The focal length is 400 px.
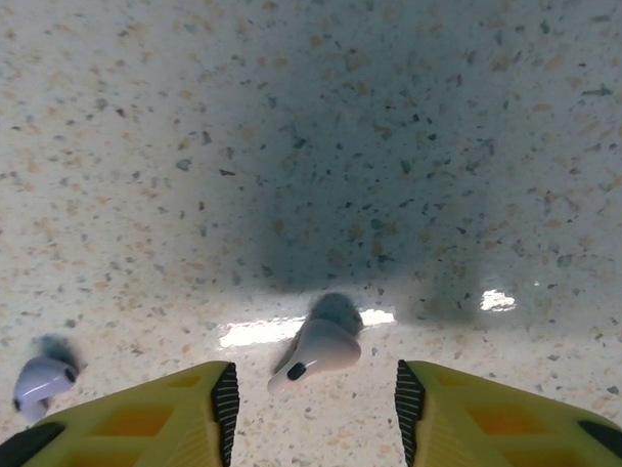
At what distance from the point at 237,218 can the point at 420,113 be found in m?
0.053

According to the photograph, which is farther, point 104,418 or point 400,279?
point 400,279

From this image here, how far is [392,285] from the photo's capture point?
105 mm

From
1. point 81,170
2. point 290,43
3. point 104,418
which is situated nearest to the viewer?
point 104,418

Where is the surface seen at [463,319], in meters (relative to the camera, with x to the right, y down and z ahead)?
(0.040, 0.022, 0.105)

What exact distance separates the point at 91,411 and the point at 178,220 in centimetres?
5.6

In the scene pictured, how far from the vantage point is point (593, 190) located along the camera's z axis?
0.089m

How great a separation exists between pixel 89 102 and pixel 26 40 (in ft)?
0.072

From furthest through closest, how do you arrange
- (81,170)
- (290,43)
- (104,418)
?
1. (81,170)
2. (290,43)
3. (104,418)

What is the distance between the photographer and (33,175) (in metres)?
0.115

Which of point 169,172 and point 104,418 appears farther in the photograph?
point 169,172

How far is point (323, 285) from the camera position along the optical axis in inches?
4.30

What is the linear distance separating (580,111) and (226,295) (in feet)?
0.322

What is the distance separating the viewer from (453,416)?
0.064 m

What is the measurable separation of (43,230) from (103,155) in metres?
0.034

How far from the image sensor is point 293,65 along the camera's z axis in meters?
0.092

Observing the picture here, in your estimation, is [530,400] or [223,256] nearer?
[530,400]

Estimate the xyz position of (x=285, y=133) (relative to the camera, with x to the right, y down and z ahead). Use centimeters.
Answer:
(-0.6, -2.4, 9.8)

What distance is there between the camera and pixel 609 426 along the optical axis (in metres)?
0.060

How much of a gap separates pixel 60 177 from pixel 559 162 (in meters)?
0.129

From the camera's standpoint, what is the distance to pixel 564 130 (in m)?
0.086

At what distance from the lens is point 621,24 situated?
79 millimetres

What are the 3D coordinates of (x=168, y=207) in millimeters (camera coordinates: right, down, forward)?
(-39, -7, 110)
